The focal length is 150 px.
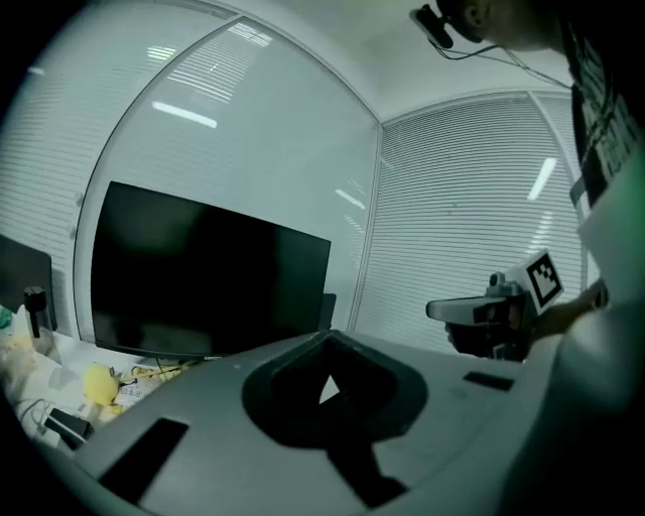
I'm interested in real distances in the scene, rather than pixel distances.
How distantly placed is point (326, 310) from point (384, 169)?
1012 mm

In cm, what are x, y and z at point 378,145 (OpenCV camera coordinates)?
(43.5, -89.8, 102.1)

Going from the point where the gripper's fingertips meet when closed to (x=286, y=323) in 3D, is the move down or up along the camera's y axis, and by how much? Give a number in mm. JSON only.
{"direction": "down", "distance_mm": 147}

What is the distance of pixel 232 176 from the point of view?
1.634 ft

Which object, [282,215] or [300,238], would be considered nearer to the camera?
[300,238]

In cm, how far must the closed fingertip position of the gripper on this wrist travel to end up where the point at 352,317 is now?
84.8

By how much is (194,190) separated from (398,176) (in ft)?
3.576

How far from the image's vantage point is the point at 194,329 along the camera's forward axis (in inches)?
11.34

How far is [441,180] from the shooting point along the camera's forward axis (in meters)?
0.682

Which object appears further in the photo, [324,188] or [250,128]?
[324,188]

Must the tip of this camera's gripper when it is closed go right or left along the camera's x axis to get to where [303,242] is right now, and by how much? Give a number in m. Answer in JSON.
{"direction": "left", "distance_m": 0.068}

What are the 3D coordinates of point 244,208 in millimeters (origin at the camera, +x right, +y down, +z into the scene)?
(-312, -194, 542)

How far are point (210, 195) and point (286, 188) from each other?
0.324 meters

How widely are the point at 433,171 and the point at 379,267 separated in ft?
2.199

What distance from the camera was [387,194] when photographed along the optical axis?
91.0 centimetres

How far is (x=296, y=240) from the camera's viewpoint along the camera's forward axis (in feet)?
1.434

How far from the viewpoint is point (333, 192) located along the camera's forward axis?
31.96 inches

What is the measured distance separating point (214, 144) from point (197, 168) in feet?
0.413

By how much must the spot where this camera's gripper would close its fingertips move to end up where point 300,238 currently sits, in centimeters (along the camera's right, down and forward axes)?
(-7.6, -11.0, 33.3)

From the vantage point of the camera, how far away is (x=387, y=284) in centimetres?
79.4

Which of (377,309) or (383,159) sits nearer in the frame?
(377,309)

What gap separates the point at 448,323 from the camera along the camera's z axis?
0.147 m

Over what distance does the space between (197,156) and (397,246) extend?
39.67 inches

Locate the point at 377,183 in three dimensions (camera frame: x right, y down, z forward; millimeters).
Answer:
(377, -521, 983)

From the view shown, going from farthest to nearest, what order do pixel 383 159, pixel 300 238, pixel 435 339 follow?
pixel 383 159 → pixel 435 339 → pixel 300 238

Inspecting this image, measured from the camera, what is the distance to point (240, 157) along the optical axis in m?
0.510

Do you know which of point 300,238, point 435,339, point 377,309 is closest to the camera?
point 300,238
